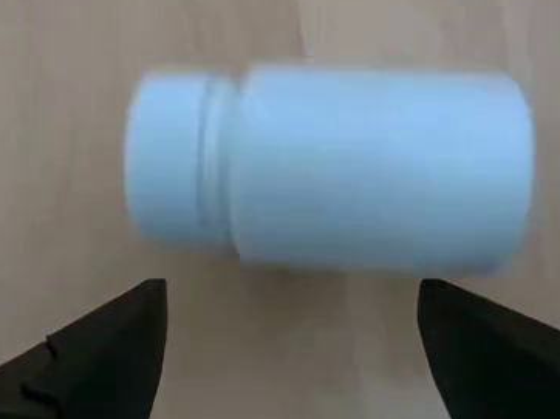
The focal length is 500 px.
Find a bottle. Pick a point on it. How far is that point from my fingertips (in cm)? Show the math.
Where the fingertips would meet: at (290, 299), depth ≈ 10.9 cm
Bottle: at (341, 169), depth ≈ 8.2 cm
Forward = object depth − fingertip depth = 8.2 − 10.9 = -2.7 cm
Right of the fingertips ≈ 0.6 cm
Down from the fingertips ≈ -2.6 cm
Straight-line distance = √(forward² + right² + down²) = √((-2.7)² + 0.6² + (-2.6)²) = 3.8 cm
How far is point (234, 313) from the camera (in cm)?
12.7
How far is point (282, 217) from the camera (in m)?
0.09
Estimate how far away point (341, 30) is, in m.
0.12
